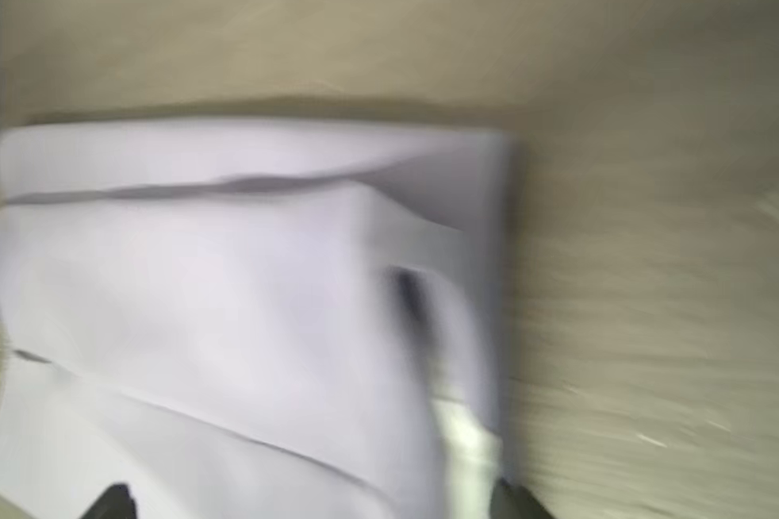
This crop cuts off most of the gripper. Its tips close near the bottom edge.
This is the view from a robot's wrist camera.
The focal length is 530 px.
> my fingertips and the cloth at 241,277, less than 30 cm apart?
yes
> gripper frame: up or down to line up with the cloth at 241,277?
down
